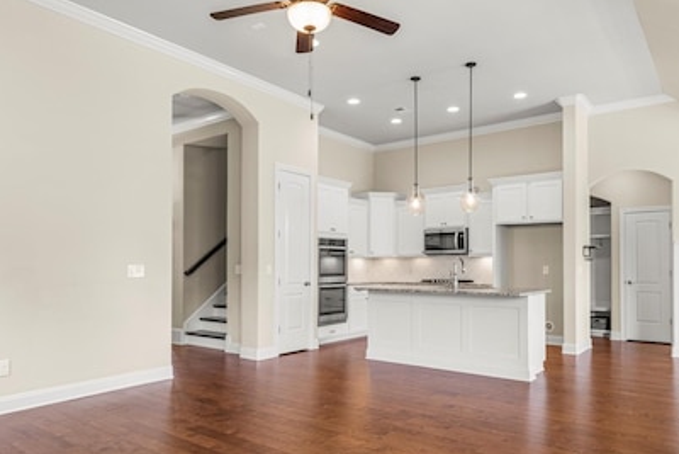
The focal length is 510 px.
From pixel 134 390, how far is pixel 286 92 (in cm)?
418

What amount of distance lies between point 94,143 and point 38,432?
2.59 m

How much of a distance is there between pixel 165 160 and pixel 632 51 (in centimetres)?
515

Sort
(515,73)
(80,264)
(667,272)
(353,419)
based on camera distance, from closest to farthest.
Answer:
1. (353,419)
2. (80,264)
3. (515,73)
4. (667,272)

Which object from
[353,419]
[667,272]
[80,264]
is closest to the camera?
[353,419]

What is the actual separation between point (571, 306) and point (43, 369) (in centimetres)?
627

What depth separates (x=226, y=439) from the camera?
3508mm

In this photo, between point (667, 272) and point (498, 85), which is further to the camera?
point (667, 272)

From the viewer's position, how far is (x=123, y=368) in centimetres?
499

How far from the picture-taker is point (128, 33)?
16.9 ft

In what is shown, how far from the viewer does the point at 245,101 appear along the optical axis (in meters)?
6.43

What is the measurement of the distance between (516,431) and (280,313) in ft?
12.5

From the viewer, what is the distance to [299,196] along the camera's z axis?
7.18 m

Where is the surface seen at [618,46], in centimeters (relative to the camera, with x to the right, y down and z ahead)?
(295, -189, 537)

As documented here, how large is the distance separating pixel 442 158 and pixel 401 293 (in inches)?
146

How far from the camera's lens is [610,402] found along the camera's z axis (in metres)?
4.39

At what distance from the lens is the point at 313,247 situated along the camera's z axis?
7.37 metres

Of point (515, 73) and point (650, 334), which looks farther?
point (650, 334)

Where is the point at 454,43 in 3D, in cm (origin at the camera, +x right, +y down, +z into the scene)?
(121, -191, 538)

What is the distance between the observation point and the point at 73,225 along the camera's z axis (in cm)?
469

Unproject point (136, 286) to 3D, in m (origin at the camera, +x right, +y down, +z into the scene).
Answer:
(-2.05, 0.61, 5.15)

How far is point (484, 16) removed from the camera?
15.7ft

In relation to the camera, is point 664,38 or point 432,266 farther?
point 432,266
